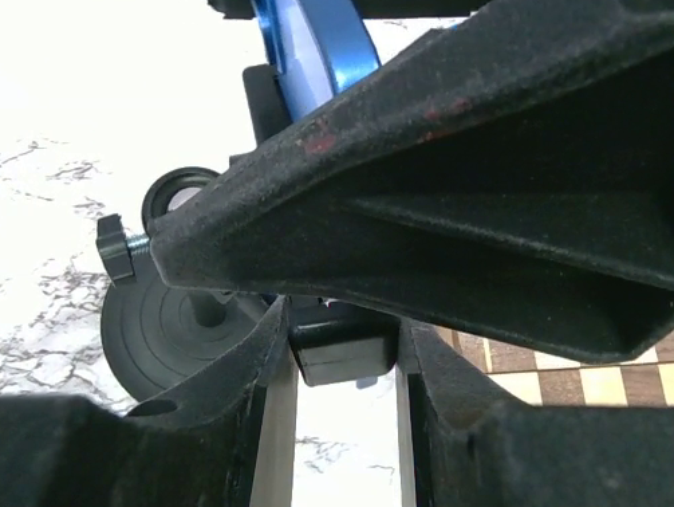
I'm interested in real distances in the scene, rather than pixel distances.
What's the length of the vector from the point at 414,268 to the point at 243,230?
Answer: about 2.8 cm
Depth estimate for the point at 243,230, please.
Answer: about 7.5 cm
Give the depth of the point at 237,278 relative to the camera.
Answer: about 8.6 cm
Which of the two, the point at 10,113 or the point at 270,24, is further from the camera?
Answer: the point at 10,113
